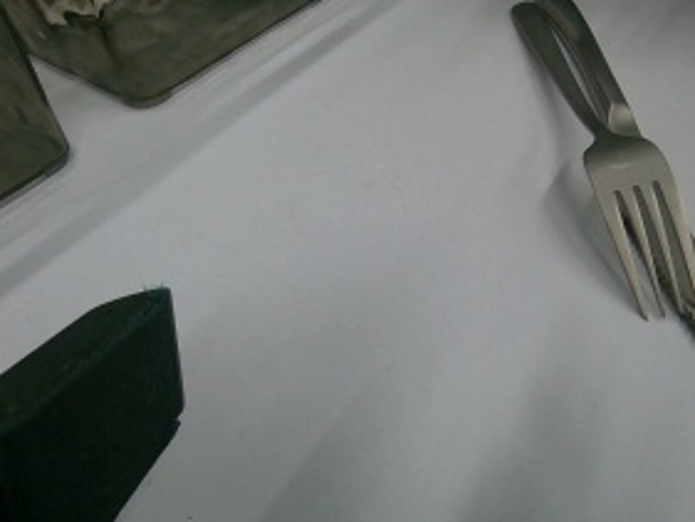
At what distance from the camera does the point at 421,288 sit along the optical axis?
0.162 metres

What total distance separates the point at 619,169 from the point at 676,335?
53 mm

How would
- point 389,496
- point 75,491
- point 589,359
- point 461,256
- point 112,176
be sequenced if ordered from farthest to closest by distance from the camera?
1. point 112,176
2. point 461,256
3. point 589,359
4. point 389,496
5. point 75,491

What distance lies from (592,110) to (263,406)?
0.174 metres

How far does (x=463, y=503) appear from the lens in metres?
0.123

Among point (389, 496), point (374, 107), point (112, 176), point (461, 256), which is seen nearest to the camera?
point (389, 496)

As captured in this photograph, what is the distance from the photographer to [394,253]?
0.171 m

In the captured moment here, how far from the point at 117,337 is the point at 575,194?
16.5cm

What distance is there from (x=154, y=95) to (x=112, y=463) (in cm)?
17.4

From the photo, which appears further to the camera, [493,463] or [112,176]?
[112,176]

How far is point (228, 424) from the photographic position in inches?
5.36

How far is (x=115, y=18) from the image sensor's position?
0.617 feet

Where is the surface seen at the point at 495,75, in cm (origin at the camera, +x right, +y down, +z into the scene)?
(6.7, -8.3, 23.6)

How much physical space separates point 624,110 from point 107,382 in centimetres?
21.3

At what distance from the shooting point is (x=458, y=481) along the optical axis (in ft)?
0.413

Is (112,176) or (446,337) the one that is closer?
(446,337)

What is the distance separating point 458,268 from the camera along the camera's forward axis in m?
0.168

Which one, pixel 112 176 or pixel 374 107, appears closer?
pixel 112 176

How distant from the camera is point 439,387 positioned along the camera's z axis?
0.142m

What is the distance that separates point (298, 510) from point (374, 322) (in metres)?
0.054

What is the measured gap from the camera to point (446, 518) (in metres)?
0.121

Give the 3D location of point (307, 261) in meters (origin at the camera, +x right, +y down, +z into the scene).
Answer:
(-0.012, 0.000, 0.169)

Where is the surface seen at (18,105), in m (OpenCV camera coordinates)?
(-0.100, -0.048, 0.174)
